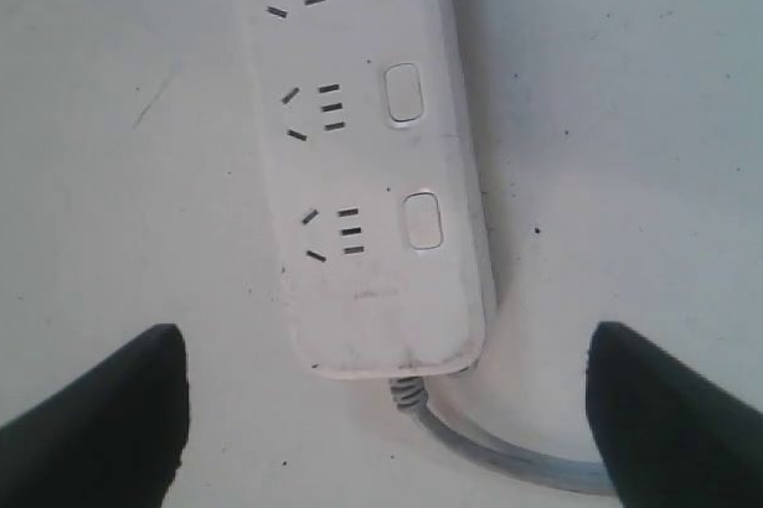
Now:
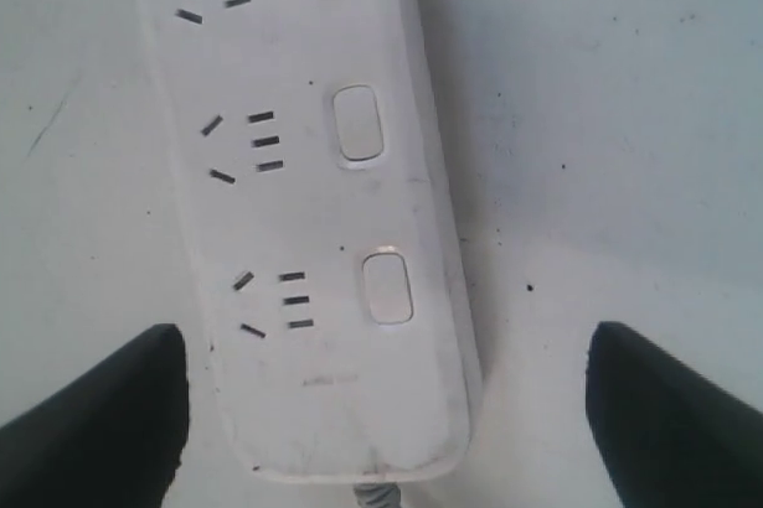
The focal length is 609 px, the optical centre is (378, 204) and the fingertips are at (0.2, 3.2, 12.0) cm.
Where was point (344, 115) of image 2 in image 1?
[393, 87]
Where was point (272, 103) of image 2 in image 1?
[337, 77]
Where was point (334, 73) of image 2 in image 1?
[386, 53]
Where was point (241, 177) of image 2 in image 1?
[311, 135]
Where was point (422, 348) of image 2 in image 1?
[449, 267]
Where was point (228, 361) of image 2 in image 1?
[296, 280]
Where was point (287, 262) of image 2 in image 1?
[344, 200]
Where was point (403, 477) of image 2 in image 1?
[432, 371]
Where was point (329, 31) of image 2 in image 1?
[384, 22]
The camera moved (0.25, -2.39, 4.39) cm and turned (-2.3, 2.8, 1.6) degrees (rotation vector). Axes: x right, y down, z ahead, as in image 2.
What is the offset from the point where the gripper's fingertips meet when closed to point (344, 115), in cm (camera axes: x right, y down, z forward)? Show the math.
Same point in image 1: (393, 87)
Lens distortion: small
Corrected for the turn = (393, 87) rotated by (2.3, -2.8, -1.6) degrees = (360, 61)
Shift in y = 61 - 115 = -54 px
Pixels from centre = 61 - 204 = -143 px
Depth = (focal length * move down - pixels from centre * move ahead) / shift = (609 * (-2.39) - (-143) * 4.39) / (-54) = (-1455.51 - (-627.77)) / (-54) = -827.74 / (-54) = 15.3 cm
Right of the camera = (x - centre x) * depth / focal length = (344 - 378) * 15.3 / 609 = -0.9 cm
Down from the camera = (y - centre y) * depth / focal length = (115 - 204) * 15.3 / 609 = -2.2 cm
From the fingertips = (right, down, depth) - fingertips = (-0.9, -2.2, 15.3) - (0.2, 3.2, 12.0) = (-1.1, -5.4, 3.3) cm
Between the fingers? no
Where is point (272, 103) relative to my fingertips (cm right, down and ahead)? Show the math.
Same point in image 1: (337, 77)
Lens distortion: small
Corrected for the turn = (337, 77) rotated by (2.3, -2.8, -1.6) degrees = (303, 52)
Shift in y = 52 - 103 = -51 px
Pixels from centre = 52 - 204 = -152 px
Depth = (focal length * move down - pixels from centre * move ahead) / shift = (609 * (-2.39) - (-152) * 4.39) / (-51) = (-1455.51 - (-667.28)) / (-51) = -788.23 / (-51) = 15.5 cm
Right of the camera = (x - centre x) * depth / focal length = (272 - 378) * 15.5 / 609 = -2.7 cm
Down from the camera = (y - centre y) * depth / focal length = (103 - 204) * 15.5 / 609 = -2.6 cm
From the fingertips = (right, down, depth) - fingertips = (-2.7, -2.6, 15.5) - (0.2, 3.2, 12.0) = (-2.9, -5.8, 3.5) cm
Between the fingers? no
